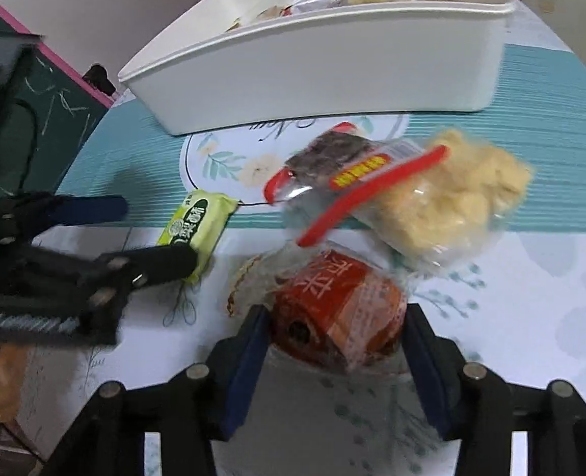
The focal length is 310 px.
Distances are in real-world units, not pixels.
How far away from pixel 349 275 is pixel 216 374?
55mm

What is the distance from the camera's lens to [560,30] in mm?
469

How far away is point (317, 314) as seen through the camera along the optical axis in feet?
0.312

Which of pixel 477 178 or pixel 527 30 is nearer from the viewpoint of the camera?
pixel 477 178

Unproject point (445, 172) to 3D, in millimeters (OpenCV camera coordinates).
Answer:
(70, -30, 130)

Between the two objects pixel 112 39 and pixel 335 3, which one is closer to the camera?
pixel 335 3

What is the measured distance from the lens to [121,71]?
0.737 ft

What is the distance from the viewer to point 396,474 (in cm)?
10.1

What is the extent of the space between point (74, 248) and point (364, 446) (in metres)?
0.306

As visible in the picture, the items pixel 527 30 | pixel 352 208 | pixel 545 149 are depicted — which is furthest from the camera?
pixel 527 30

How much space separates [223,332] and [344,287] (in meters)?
0.091

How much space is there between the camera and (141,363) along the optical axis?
17.2cm

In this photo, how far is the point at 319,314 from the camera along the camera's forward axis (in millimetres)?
95

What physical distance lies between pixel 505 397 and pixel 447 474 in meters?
0.074

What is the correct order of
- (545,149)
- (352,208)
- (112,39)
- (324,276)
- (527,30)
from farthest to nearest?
(112,39) > (527,30) > (545,149) > (352,208) > (324,276)

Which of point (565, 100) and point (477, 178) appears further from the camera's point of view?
point (565, 100)

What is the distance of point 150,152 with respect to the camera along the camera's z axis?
291mm

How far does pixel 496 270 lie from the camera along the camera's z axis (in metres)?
0.129

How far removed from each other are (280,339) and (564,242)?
0.501ft

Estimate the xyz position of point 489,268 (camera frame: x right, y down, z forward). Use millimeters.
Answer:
(96, 16, 131)

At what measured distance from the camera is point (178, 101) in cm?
23.5

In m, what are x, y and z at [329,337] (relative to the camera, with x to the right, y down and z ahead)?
(0.011, 0.030, 0.091)

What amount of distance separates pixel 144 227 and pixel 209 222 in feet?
0.279
